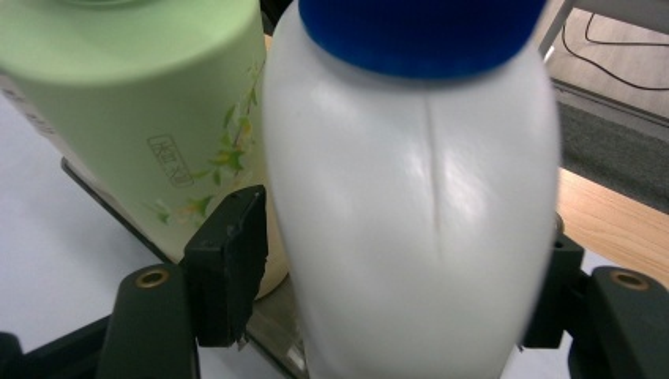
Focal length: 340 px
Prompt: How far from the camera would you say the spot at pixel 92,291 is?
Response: 239 millimetres

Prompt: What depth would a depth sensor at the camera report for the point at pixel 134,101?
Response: 91 millimetres

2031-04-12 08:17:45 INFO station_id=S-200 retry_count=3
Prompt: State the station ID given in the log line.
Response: The station ID is S-200.

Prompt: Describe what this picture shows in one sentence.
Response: A white bottle with a blue top sits between the black fingers of a gripper, next to a light green container with a floral design.

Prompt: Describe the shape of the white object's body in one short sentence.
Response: It is rounded, with smooth curved sides and shoulders.

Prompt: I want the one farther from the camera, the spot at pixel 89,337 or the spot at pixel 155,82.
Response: The spot at pixel 155,82

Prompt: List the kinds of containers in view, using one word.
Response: Bottles

